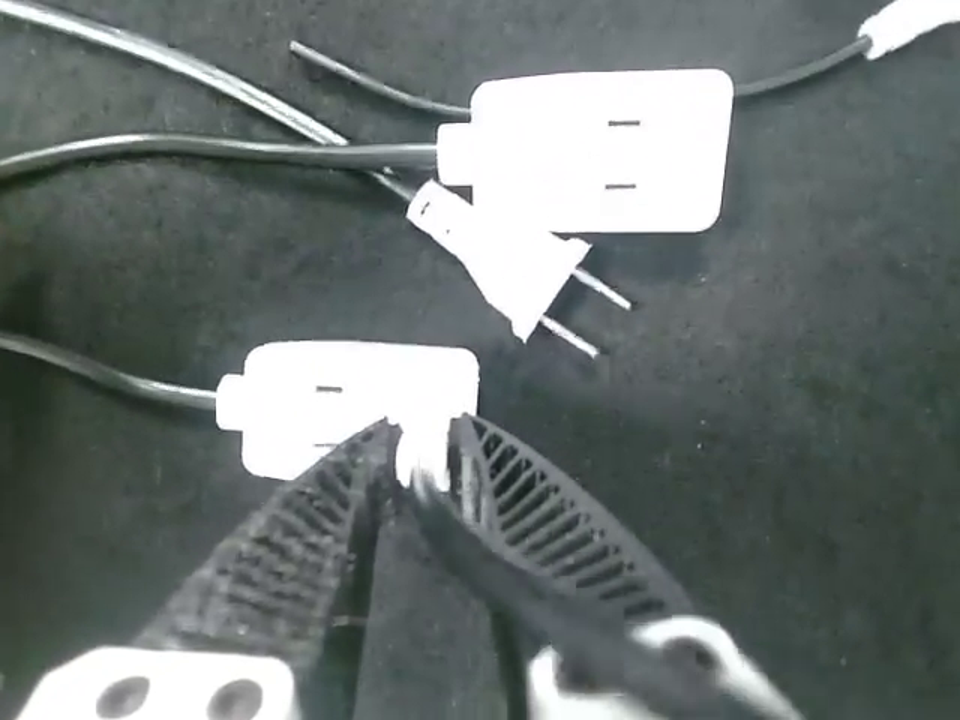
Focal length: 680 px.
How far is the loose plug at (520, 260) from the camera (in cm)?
14.9
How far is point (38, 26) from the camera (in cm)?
15.6
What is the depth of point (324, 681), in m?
0.081
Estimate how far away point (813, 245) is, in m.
0.151
